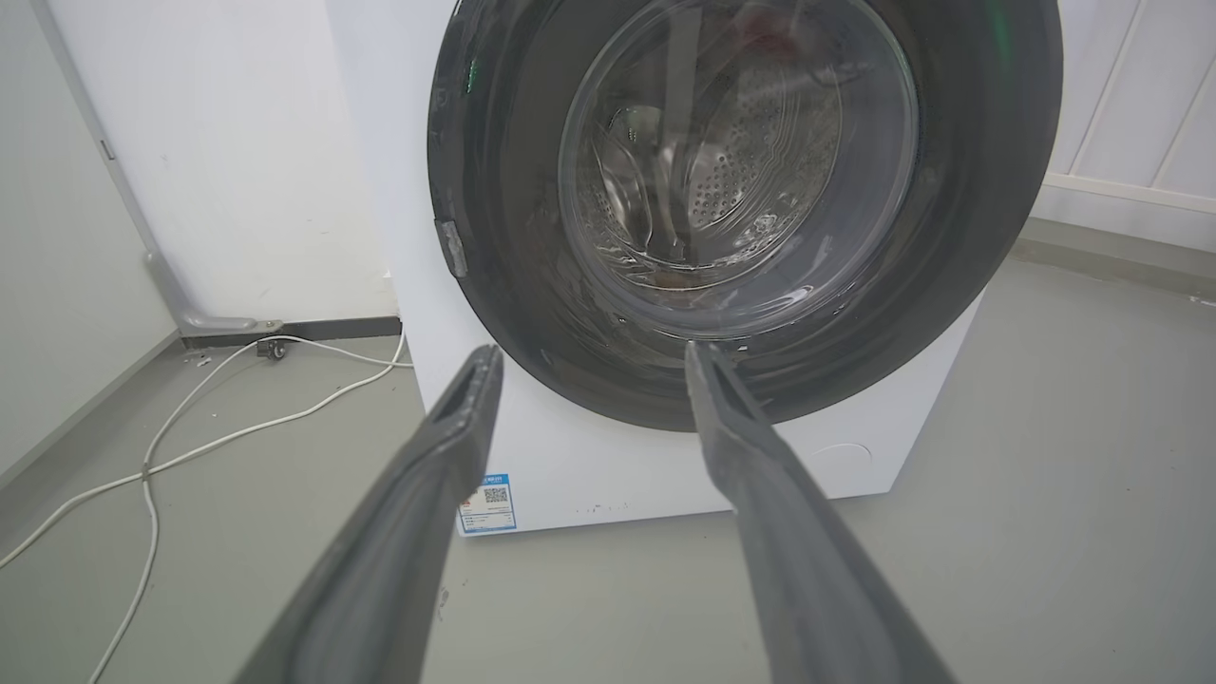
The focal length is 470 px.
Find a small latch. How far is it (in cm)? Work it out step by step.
Position in the image: (452, 250)
Edges: (444, 219), (462, 277)
Span in pixels = √((462 − 444)² + (277 − 219)²) = 61 px
True span ≈ 4.9 cm
Depth = focal length × true span ÷ span in pixels = 470 × 4.9 ÷ 61 = 37.8 cm
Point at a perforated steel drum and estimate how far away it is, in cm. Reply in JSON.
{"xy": [731, 180], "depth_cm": 47.1}
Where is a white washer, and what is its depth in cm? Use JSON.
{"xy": [570, 466], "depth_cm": 58.5}
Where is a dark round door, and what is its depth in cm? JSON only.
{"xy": [968, 238], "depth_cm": 41.2}
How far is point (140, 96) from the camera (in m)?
0.831
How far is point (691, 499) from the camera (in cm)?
64.5
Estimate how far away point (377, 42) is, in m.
0.328
